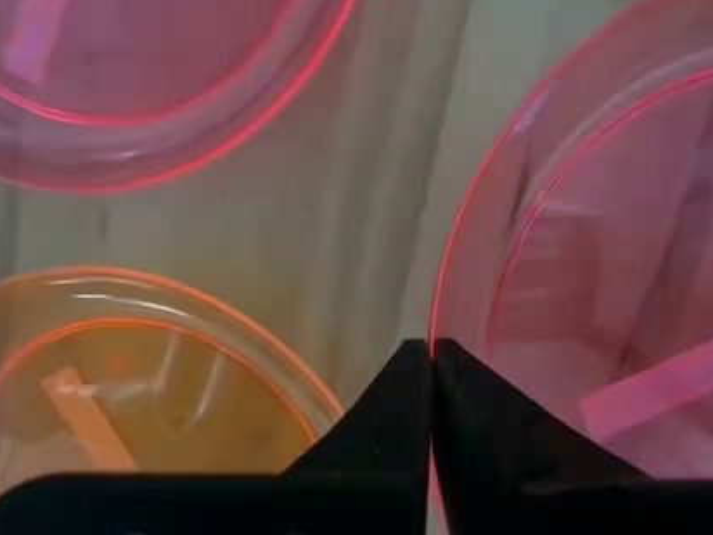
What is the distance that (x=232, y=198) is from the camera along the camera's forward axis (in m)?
0.150

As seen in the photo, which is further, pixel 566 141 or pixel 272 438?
pixel 272 438

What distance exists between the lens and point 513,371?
14.4 centimetres

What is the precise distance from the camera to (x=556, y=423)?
0.229 ft

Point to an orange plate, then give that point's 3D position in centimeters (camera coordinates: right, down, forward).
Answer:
(89, 414), at (-7.8, 4.3, 16.8)

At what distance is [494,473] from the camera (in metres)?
0.063

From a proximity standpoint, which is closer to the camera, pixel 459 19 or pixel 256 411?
pixel 459 19

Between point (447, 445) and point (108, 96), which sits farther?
point (108, 96)

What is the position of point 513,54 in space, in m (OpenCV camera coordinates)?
(0.038, -0.051, 0.132)

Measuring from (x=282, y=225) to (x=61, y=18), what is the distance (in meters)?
0.079

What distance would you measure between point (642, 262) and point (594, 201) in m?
0.019

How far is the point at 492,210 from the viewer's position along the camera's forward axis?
13.9cm

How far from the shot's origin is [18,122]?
15.6 centimetres

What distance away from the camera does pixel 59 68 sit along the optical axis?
152 millimetres

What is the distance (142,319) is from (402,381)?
10.1 centimetres

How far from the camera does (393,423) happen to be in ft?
0.231

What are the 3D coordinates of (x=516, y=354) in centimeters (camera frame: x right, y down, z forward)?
(4.2, 2.3, 14.4)

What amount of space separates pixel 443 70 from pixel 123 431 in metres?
0.135
